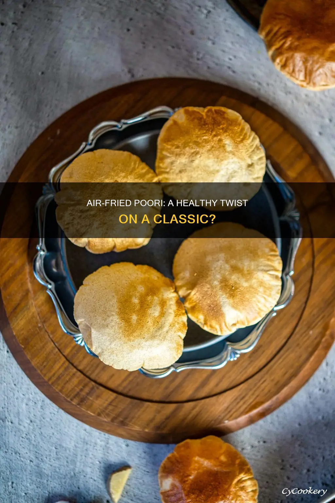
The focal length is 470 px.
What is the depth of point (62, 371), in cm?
45.2
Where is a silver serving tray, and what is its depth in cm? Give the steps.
Location: (63, 249)
Opposite edges: (43, 191), (276, 312)
Apparent size = √((276 - 43)² + (312 - 191)²) = 263 px
Actual size ≈ 25.0 cm
Depth = focal length × actual size / apparent size = 470 × 25.0 / 263 = 44.7 cm
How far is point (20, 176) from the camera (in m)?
0.455
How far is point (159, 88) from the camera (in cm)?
45.9
